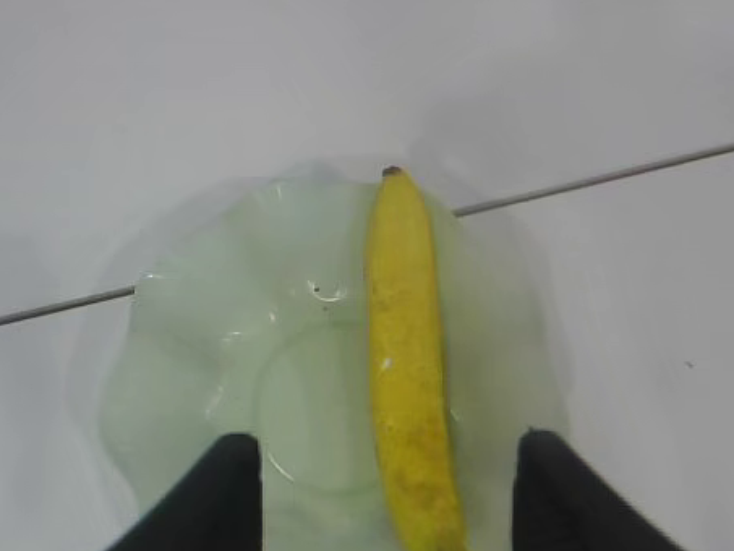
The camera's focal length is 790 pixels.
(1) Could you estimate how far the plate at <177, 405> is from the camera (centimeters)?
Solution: 39.9
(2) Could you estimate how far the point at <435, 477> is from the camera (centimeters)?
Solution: 37.6
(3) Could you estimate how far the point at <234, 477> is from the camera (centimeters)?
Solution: 10.1
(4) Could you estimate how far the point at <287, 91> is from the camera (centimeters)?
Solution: 49.0
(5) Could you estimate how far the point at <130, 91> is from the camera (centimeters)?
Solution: 48.9
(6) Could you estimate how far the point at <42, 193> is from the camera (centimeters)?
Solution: 46.7
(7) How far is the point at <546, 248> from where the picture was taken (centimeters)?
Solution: 45.6
